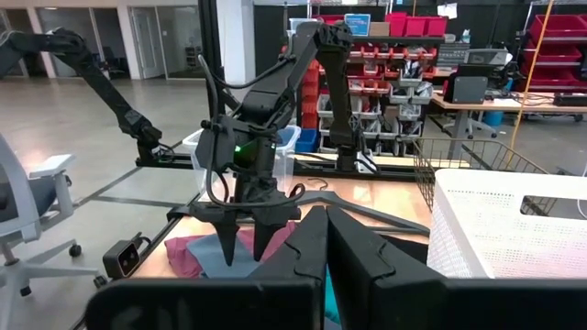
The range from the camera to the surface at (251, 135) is 437 millimeters.
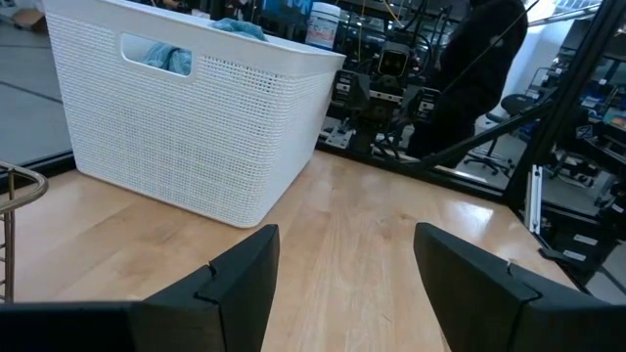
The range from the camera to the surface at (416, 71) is 577 millimeters.
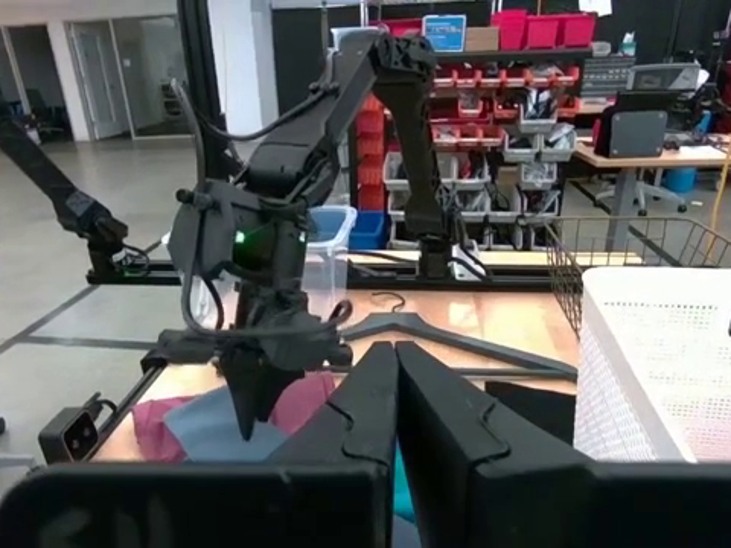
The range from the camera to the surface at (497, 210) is 2599 millimeters.
